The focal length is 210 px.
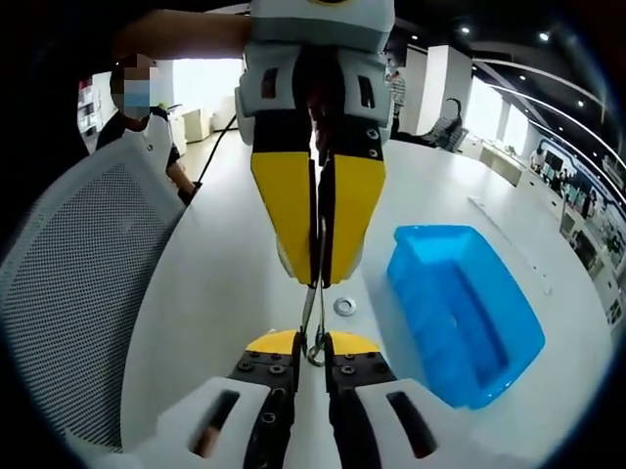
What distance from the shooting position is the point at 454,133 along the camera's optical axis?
5.398 feet

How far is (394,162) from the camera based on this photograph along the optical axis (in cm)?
48.4

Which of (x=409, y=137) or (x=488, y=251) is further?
(x=409, y=137)

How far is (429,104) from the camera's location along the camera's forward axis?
3038 millimetres

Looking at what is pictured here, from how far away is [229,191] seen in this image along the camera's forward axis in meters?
0.318

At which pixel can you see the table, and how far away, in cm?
[220,294], 17.2 cm

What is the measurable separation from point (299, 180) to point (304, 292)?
0.134 meters

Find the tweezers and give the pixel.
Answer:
(315, 311)

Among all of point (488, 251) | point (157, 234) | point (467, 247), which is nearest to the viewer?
point (488, 251)

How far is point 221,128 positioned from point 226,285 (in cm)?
471.7

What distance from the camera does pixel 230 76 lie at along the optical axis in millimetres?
3006

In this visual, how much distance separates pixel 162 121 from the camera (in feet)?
1.786

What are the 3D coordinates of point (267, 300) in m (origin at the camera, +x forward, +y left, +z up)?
(0.173, 0.041, -0.054)

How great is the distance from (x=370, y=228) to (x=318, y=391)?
0.202m

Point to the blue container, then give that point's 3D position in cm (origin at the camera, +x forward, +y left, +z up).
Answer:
[430, 235], at (18.7, -11.8, 0.3)

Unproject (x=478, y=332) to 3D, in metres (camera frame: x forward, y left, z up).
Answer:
(0.143, -0.166, -0.095)

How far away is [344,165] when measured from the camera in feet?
0.231

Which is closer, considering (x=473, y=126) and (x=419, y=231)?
(x=419, y=231)

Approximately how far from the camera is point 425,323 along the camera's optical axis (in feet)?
0.435

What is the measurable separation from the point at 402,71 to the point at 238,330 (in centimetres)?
472.3
